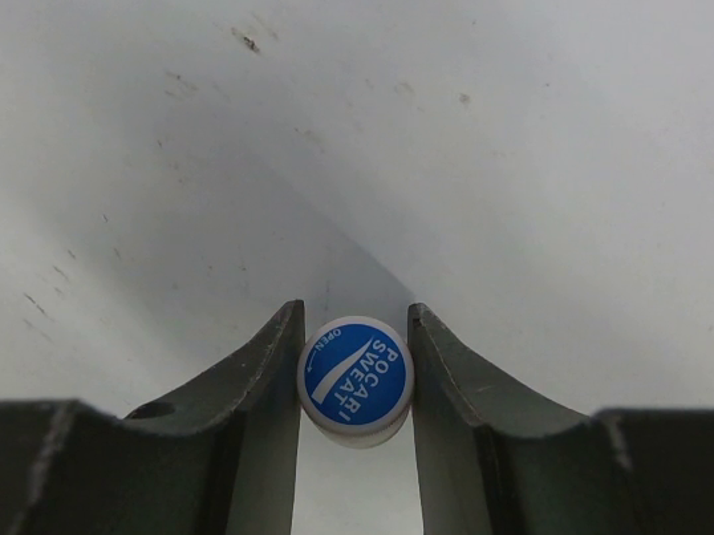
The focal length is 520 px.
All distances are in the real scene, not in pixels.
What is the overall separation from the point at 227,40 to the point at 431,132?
0.207 feet

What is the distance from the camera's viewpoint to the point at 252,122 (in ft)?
0.49

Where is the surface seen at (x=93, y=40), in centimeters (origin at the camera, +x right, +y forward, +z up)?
(-7.6, 14.9, 6.6)

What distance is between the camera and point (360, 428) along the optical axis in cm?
11.8

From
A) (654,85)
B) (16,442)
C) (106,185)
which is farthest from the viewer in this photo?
(106,185)

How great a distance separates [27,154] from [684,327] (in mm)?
202

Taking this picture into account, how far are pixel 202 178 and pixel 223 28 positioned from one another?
0.04m

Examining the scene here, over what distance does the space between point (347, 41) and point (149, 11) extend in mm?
57

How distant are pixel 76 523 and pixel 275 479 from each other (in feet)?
0.21

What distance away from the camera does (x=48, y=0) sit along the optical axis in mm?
148

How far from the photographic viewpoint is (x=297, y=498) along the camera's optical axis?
0.17 m

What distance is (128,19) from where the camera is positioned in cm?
14.6

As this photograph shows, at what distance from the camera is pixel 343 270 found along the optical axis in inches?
6.07

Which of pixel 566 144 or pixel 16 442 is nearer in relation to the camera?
pixel 16 442

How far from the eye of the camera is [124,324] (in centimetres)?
16.5

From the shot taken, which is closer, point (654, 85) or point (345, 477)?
point (654, 85)

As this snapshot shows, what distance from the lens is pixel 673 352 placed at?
0.15 metres

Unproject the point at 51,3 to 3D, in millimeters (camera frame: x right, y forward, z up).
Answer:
(-88, 148, 76)

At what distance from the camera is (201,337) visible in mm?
163

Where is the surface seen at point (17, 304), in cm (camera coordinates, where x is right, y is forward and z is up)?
(-11.0, 16.8, -1.2)

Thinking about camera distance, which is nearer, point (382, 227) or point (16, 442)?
point (16, 442)

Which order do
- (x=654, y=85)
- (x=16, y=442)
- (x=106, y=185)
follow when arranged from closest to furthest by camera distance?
(x=16, y=442) → (x=654, y=85) → (x=106, y=185)

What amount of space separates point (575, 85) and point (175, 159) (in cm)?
11.5
